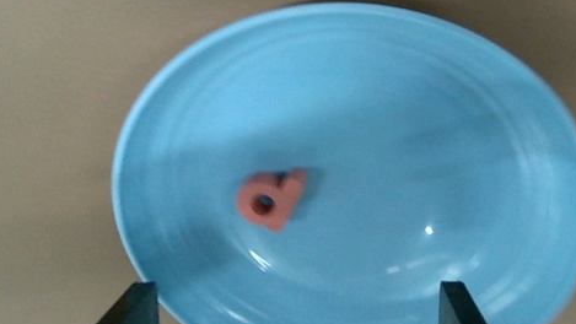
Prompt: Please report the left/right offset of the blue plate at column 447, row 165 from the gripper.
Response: 6cm right.

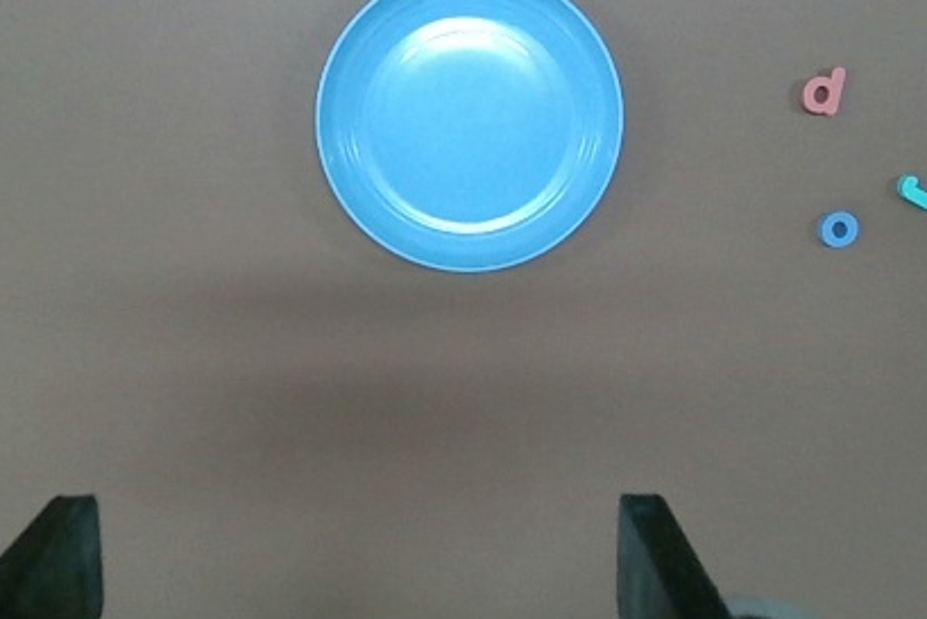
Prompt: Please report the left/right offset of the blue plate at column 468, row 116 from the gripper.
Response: 4cm right.

